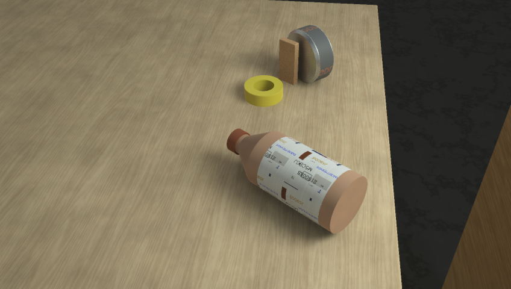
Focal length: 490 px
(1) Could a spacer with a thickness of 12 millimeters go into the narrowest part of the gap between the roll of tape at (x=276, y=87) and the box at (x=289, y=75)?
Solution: Yes.
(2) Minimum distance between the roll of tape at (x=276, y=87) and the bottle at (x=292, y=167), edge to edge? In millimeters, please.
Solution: 113 millimeters.
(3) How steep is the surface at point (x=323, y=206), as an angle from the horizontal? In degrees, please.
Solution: 65°.
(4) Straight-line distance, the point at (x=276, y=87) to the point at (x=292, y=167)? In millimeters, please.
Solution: 235 millimeters.
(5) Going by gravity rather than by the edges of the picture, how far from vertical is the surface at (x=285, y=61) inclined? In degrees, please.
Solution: 0°.
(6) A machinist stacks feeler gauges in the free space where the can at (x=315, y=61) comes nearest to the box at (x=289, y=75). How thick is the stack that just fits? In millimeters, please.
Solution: 5 millimeters.
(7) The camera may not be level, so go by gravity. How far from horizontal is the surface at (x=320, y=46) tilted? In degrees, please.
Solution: 48°.
